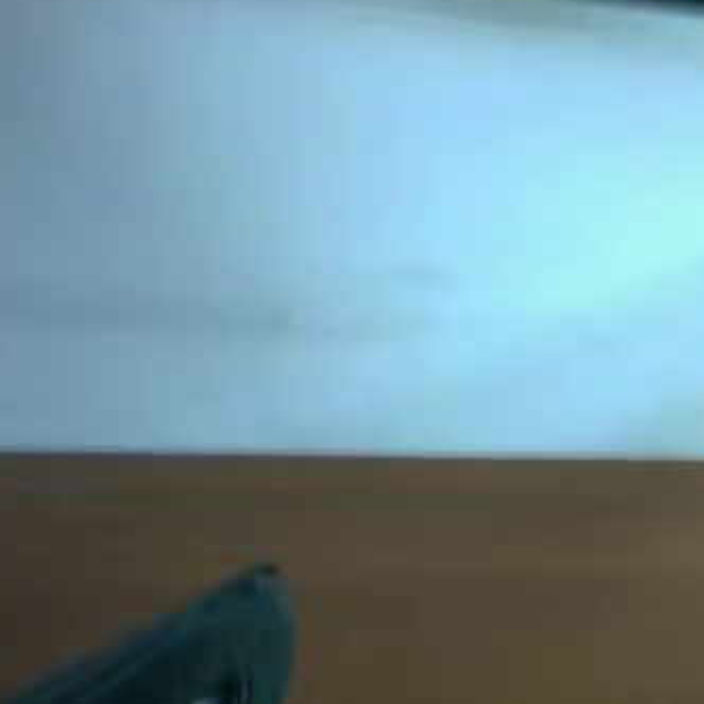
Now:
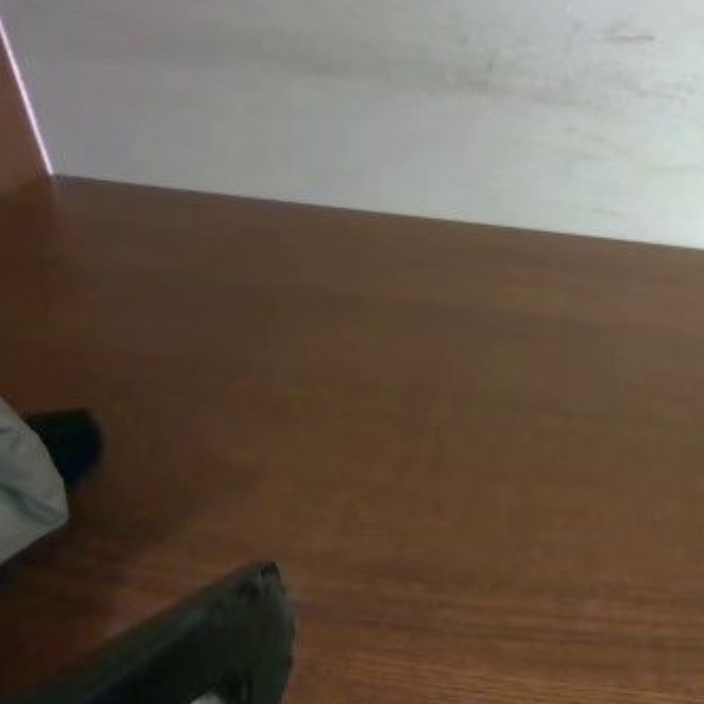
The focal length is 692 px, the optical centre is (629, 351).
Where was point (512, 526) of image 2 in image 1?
out of view
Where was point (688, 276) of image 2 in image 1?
[532, 489]
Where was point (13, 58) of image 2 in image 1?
out of view
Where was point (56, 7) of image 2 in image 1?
out of view
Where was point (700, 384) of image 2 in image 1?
[546, 640]
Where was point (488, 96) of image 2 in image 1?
[314, 332]
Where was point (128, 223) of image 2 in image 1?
out of view
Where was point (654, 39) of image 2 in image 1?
[477, 274]
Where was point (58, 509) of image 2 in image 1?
out of view
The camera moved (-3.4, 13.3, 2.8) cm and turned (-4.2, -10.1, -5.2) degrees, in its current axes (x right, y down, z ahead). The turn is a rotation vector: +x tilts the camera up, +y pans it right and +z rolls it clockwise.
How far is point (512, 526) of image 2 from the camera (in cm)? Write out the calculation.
Same point in image 1: out of view, so can't triangulate
Estimated depth ~ 32.4 cm
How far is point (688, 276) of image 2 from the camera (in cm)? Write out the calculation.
Same point in image 1: (532, 489)
Lens distortion: small
Corrected for the turn = (532, 489) rotated by (4.2, 10.1, 5.2) degrees = (645, 432)
Shift in y = 432 - 276 = 156 px
Pixels from centre = 432 - 351 = 81 px
Depth = (focal length * move down - pixels from centre * move ahead) / shift = (692 * 13.3 - 81 * 2.8) / 156 = (9203.6 - 226.8) / 156 = 8976.8 / 156 = 57.5 cm
